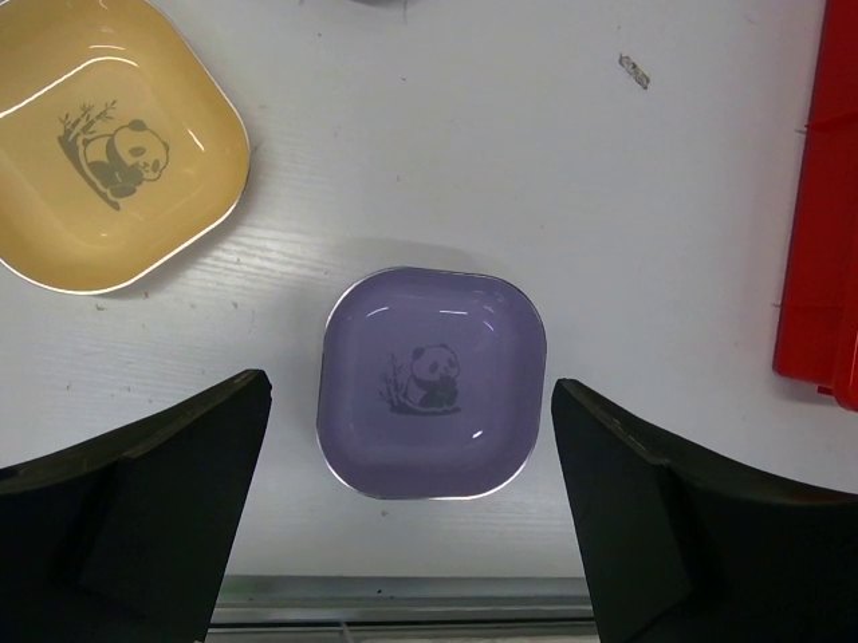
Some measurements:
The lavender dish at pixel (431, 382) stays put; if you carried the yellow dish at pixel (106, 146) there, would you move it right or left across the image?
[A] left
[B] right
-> B
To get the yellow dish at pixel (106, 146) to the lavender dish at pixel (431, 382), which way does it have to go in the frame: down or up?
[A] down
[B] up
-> A
